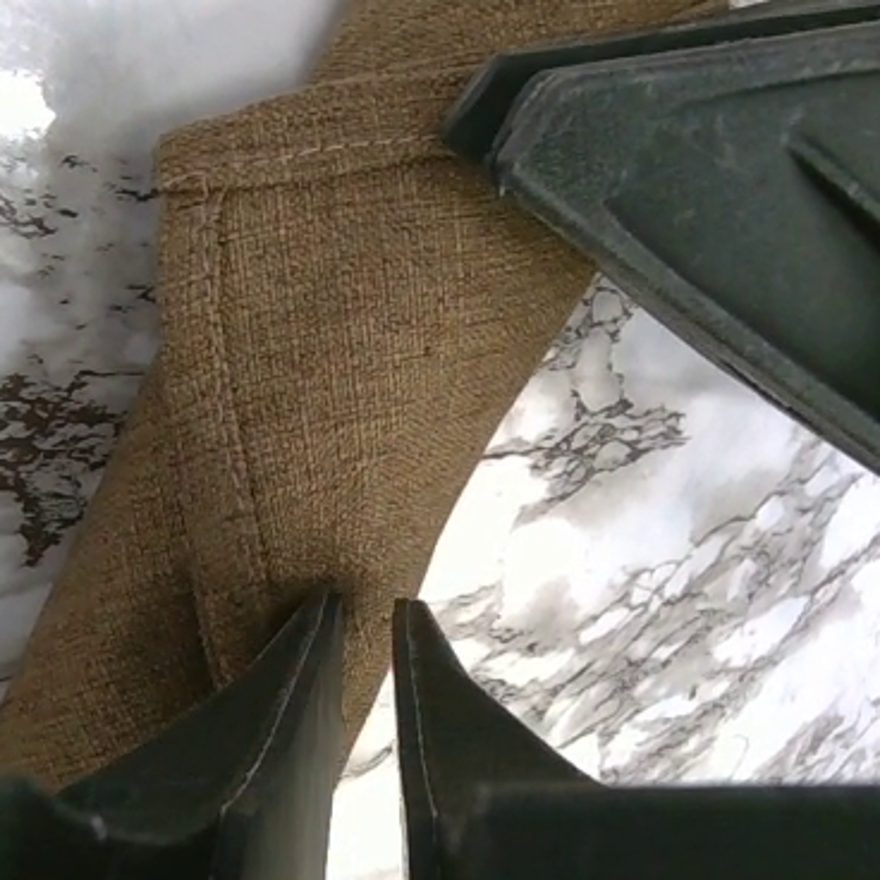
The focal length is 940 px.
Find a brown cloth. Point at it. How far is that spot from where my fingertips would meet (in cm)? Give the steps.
Where the fingertips would meet: at (365, 617), depth ≈ 14.9 cm
Brown cloth: at (359, 307), depth ≈ 13.4 cm
Forward = object depth - fingertip depth = 13.4 - 14.9 = -1.5 cm
Right of the fingertips ≈ 0.0 cm
Down from the fingertips ≈ -4.6 cm
Straight-line distance = √(forward² + right² + down²) = √((-1.5)² + 0.0² + (-4.6)²) = 4.8 cm
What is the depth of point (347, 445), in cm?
13.9
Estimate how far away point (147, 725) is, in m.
0.150
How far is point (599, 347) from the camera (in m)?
0.234
